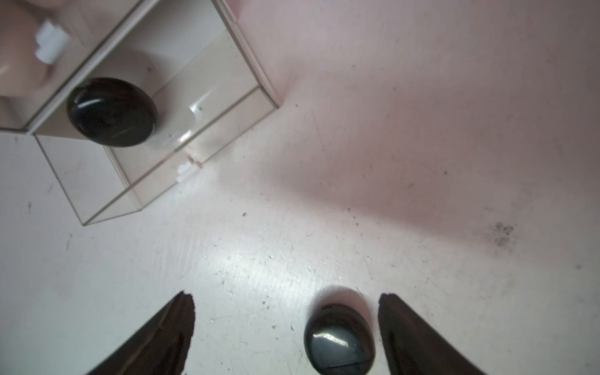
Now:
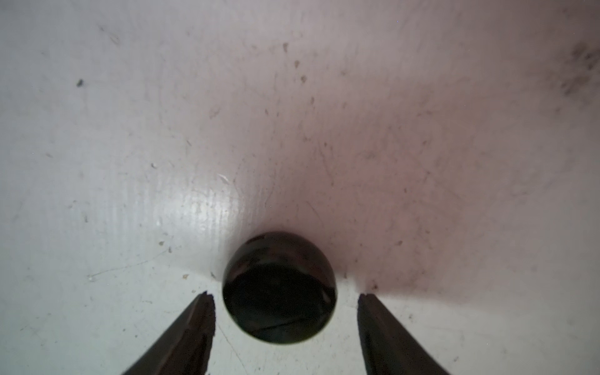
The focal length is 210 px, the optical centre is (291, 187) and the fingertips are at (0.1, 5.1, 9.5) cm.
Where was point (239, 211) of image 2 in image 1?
[315, 288]
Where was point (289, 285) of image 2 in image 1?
[346, 340]
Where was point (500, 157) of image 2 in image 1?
[469, 274]
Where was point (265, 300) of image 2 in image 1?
[330, 348]
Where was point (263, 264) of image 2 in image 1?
[330, 324]
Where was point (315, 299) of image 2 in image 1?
[361, 351]
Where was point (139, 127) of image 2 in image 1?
[268, 236]
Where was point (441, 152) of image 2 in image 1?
[434, 267]
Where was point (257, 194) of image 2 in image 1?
[327, 279]
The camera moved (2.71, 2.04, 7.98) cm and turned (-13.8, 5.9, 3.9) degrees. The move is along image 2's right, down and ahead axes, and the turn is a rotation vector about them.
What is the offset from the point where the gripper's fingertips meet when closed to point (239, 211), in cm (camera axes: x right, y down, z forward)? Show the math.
In image 1: (315, 288)
Lens distortion: small
Corrected for the turn = (315, 288) rotated by (13.8, -5.9, -3.9) degrees = (297, 230)
Parallax in x = 297 - 239 = 58 px
Pixels from centre = 297 - 291 = 6 px
Depth = (focal length * move right - pixels from centre * move ahead) / parallax = (210 * 2.71 - 6 * 7.98) / 58 = (569.1 - 47.88) / 58 = 521.22 / 58 = 9.0 cm
Right of the camera = (x - centre x) * depth / focal length = (239 - 291) * 9.0 / 210 = -2.2 cm
Down from the camera = (y - centre y) * depth / focal length = (211 - 187) * 9.0 / 210 = 1.0 cm
Offset = (right, down, depth) - fingertips = (-2.2, 1.0, 9.0) - (0.1, 5.1, 9.5) = (-2.3, -4.1, -0.5) cm
Is that point where the fingertips would close? no
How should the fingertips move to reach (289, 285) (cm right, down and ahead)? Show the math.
In image 1: (346, 340)
Lens distortion: small
Corrected for the turn = (346, 340) rotated by (13.8, -5.9, -3.9) degrees = (325, 268)
Parallax in x = 325 - 289 = 36 px
Pixels from centre = 325 - 291 = 34 px
Depth = (focal length * move right - pixels from centre * move ahead) / parallax = (210 * 2.71 - 34 * 7.98) / 36 = (569.1 - 271.32) / 36 = 297.78 / 36 = 8.3 cm
Right of the camera ≈ 0.0 cm
Down from the camera ≈ 3.6 cm
Offset = (right, down, depth) - fingertips = (0.0, 3.6, 8.3) - (0.1, 5.1, 9.5) = (-0.1, -1.5, -1.2) cm
Is that point where the fingertips would close? no
